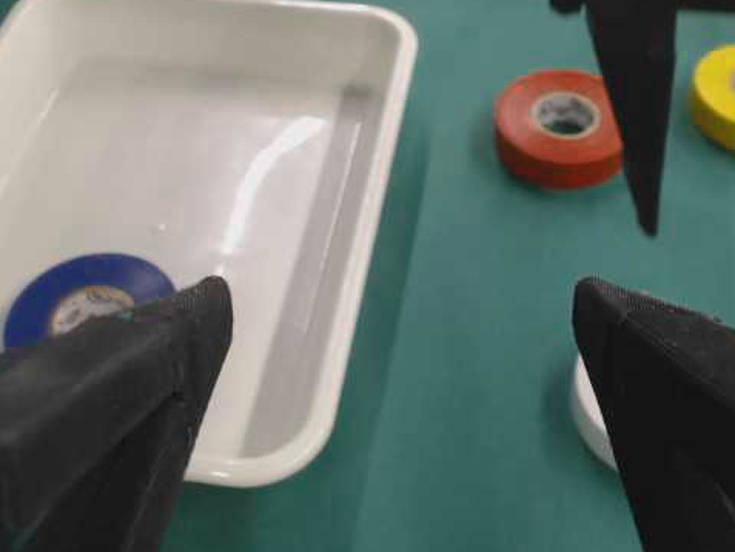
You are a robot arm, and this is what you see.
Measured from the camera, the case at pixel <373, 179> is 45.8 centimeters away.
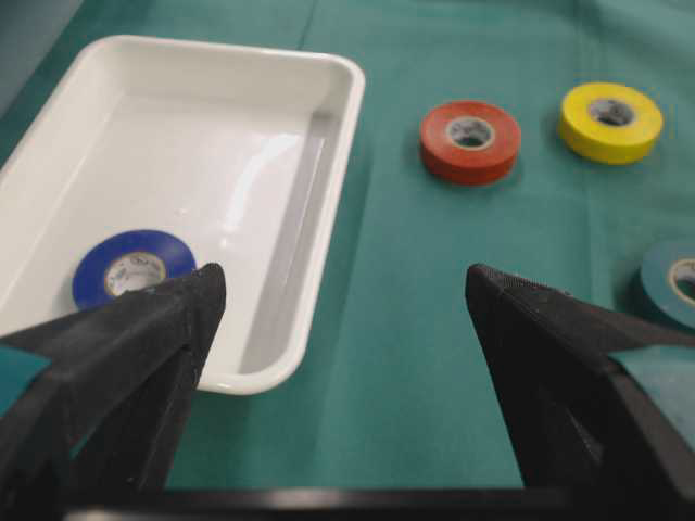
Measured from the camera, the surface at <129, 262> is 43.5 centimeters away.
